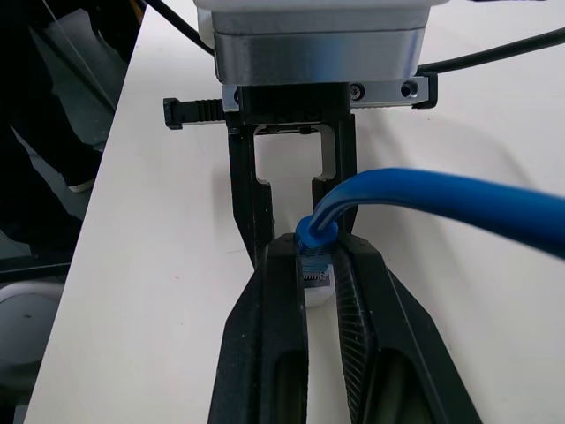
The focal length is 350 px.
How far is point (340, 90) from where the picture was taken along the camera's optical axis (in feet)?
0.37

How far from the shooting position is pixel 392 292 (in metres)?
0.07

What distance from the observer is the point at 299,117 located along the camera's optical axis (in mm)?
116

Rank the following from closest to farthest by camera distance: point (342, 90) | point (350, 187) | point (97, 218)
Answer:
point (350, 187), point (342, 90), point (97, 218)

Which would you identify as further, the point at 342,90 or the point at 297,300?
the point at 342,90

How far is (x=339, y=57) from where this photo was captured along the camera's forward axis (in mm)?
87

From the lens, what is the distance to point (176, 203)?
20.0 cm

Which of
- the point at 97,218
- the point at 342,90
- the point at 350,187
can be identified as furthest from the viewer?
the point at 97,218

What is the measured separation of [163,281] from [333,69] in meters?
0.13

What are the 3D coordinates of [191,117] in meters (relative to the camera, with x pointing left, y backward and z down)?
(0.036, -0.139, -0.039)

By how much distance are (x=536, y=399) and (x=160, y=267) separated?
17.7 centimetres

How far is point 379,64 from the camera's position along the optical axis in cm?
8.8

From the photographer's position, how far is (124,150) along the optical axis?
22.7cm

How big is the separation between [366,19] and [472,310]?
13.8cm

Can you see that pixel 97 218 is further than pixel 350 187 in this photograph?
Yes

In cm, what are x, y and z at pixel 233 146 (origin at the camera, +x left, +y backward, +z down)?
(1.7, -13.0, -2.5)

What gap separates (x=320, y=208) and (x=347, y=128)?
60 millimetres

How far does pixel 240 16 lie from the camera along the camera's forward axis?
0.08 meters

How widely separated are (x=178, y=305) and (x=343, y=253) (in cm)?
11.3

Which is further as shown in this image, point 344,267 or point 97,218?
point 97,218

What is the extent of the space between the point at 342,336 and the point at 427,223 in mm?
129

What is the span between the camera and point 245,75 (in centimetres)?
8.9

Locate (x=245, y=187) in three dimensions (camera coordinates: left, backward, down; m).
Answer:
(0.013, -0.132, -0.010)
